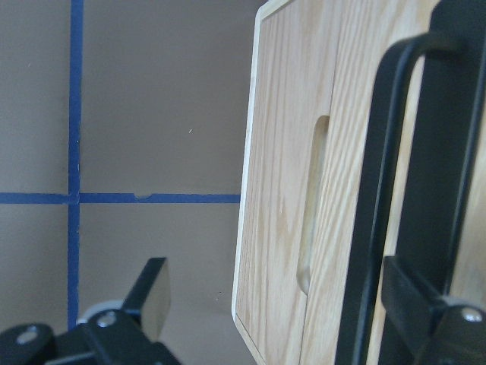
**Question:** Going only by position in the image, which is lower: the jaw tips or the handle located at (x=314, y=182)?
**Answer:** the jaw tips

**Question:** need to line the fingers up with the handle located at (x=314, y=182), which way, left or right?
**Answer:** right

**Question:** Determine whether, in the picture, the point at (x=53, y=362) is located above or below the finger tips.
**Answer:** below

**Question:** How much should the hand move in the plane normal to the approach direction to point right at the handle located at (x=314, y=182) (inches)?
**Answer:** 1.2 right / 0.8 up

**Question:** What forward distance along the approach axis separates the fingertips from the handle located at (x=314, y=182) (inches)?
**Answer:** 3.5

